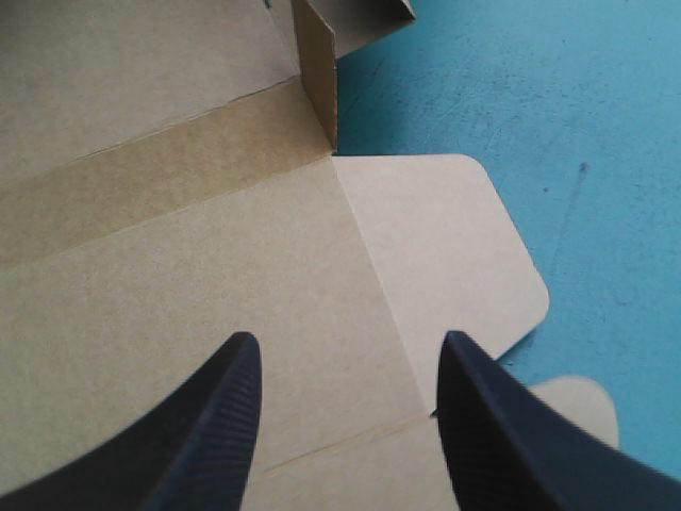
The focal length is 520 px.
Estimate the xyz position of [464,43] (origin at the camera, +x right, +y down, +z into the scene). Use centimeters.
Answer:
(11.5, -17.3, 48.6)

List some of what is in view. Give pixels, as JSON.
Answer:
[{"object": "flat lid", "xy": [161, 289]}]

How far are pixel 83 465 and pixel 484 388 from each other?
63 mm

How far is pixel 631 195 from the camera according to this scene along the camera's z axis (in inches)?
15.40

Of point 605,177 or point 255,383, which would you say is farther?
point 605,177

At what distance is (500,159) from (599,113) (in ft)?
0.32

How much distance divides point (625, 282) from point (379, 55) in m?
0.28

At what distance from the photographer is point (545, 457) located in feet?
0.24

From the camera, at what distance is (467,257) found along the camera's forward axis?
354mm

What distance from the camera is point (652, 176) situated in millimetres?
399

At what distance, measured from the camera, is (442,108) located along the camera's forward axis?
44.7 centimetres

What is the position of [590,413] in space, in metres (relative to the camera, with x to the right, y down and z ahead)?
(0.147, 0.107, 0.312)

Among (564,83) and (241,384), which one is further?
(564,83)

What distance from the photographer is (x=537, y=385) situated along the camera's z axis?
32.2 cm

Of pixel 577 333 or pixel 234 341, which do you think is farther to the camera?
pixel 577 333

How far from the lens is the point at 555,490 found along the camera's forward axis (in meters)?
0.06

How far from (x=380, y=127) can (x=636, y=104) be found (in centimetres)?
21.1

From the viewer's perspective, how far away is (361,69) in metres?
0.48
